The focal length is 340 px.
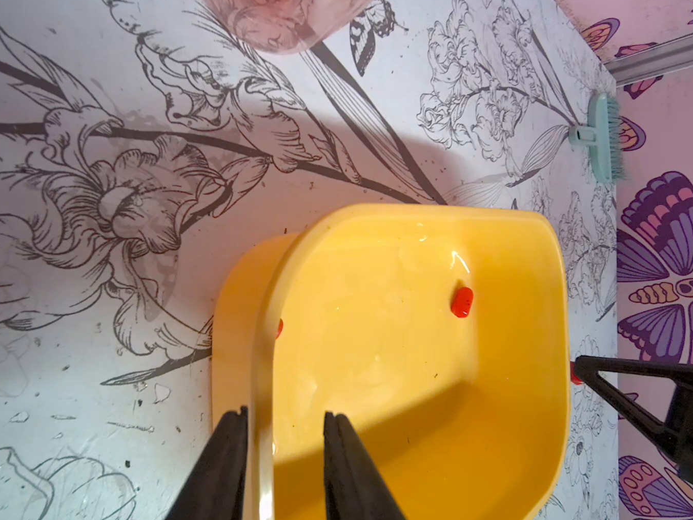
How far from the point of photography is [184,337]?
0.143 meters

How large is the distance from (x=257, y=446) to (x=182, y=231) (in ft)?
0.297

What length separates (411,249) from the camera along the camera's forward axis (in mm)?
235

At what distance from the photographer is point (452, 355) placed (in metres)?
0.275

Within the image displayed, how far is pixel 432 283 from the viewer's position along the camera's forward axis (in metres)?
0.252

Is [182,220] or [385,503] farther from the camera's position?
[182,220]

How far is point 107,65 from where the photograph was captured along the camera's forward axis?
11.7 centimetres

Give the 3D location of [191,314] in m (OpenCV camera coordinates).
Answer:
(-0.069, 0.023, 0.145)

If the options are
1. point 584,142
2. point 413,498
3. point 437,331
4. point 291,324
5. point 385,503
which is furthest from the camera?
point 584,142

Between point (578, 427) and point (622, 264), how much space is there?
0.292 metres

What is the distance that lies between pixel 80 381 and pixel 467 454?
0.782 ft

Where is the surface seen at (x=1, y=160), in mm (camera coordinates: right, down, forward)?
(-117, -31, 96)

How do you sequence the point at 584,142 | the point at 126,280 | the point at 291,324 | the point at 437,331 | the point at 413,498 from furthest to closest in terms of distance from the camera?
the point at 584,142
the point at 437,331
the point at 413,498
the point at 291,324
the point at 126,280

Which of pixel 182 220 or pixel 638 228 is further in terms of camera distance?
pixel 638 228

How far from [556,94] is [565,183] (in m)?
0.099

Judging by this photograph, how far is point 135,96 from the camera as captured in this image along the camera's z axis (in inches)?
4.92

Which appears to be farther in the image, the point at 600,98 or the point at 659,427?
the point at 600,98

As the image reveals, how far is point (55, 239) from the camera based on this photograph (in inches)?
4.26

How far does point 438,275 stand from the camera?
0.843 feet

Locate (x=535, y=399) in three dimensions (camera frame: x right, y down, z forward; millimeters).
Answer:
(122, 86, 262)

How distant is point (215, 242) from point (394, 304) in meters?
0.123

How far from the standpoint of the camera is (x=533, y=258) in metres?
0.243

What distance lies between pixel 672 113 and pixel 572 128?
265 millimetres
